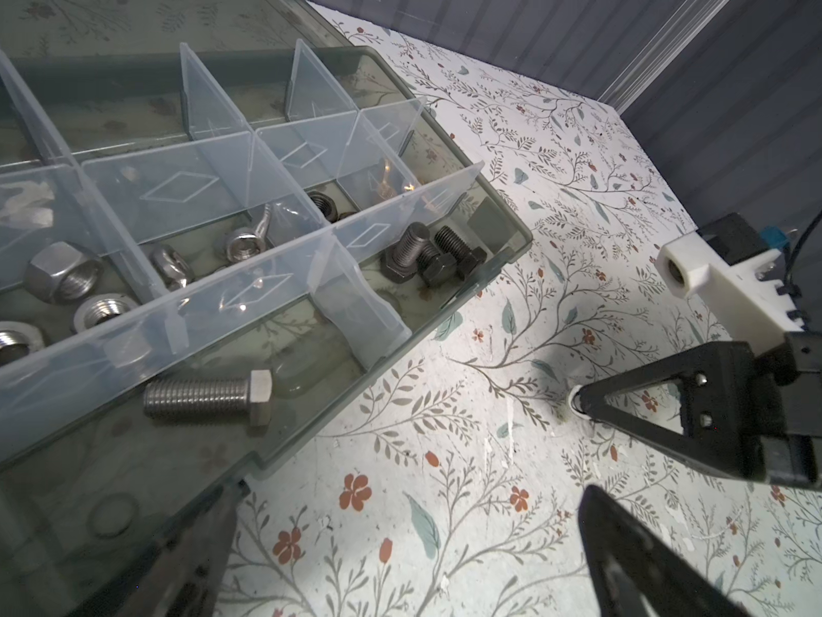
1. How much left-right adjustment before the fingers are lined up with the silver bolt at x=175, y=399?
9.6cm to the left, roughly.
